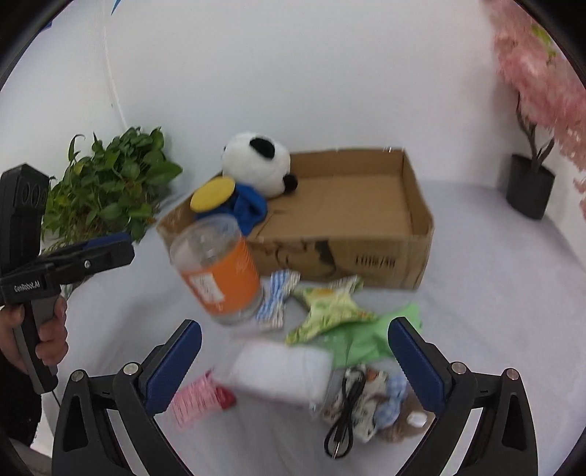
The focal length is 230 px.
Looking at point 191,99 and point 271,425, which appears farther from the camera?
point 191,99

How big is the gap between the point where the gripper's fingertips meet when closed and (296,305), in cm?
12.7

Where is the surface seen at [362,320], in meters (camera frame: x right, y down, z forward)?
(0.062, 0.060, 0.194)

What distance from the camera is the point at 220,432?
0.490 ft

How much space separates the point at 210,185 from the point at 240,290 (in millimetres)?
249

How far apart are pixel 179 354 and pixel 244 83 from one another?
22.43 inches

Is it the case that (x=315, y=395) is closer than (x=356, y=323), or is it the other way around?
(x=315, y=395)

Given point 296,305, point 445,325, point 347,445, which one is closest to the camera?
point 347,445

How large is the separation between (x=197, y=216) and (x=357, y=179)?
0.351 meters

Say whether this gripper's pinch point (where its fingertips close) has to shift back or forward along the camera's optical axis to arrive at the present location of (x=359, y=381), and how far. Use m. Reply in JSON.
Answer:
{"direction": "forward", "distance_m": 0.030}

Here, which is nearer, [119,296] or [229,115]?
[119,296]

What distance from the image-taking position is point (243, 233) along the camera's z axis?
38.7 centimetres

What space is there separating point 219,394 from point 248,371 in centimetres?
3.9

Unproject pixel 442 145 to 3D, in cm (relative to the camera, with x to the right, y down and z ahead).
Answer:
(32.5, -24.0, 37.8)

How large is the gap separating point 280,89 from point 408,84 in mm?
283

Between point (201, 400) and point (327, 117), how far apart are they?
54.0cm

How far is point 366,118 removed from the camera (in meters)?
0.406

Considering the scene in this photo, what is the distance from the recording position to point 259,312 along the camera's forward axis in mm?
259

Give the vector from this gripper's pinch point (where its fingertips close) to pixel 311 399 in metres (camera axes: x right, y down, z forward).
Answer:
(0.014, 0.089, 0.038)

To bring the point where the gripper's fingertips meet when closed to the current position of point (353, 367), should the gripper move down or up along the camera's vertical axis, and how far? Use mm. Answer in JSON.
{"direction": "down", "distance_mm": 64}

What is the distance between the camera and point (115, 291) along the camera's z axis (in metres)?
0.347

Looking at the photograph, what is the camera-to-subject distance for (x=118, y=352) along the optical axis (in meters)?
0.230

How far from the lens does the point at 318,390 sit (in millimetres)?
173

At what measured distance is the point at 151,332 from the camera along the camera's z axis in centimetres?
25.6

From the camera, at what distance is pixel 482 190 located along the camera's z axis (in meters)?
0.377

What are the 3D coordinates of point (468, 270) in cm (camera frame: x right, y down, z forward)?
(22.7, 2.1, 23.2)

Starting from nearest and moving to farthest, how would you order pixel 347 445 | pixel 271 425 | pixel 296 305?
1. pixel 347 445
2. pixel 271 425
3. pixel 296 305
